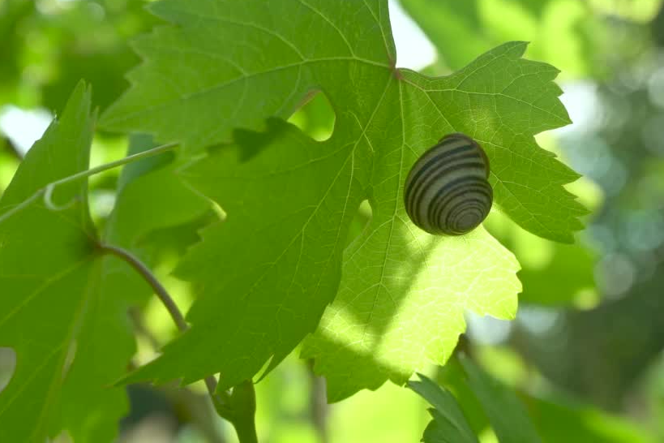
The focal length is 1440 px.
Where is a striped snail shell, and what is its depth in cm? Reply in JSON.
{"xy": [449, 187], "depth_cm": 30.7}
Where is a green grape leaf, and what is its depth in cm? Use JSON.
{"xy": [336, 173], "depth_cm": 31.7}
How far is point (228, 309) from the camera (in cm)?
30.8
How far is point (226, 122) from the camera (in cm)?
29.5
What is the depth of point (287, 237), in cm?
31.0
